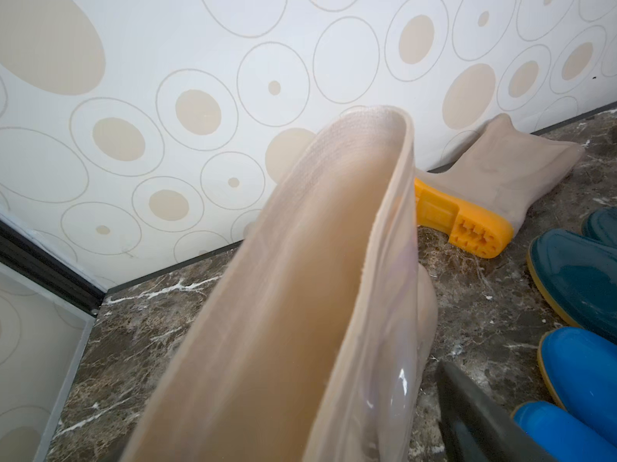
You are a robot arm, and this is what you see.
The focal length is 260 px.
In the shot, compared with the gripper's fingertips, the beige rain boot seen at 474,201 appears higher.
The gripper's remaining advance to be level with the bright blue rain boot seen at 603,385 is 77 mm.
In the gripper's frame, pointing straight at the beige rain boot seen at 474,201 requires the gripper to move down.
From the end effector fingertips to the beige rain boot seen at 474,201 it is 338 mm.
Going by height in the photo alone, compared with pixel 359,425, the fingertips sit higher.
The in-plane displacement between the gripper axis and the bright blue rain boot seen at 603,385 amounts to 235 mm to the right and 121 mm down.
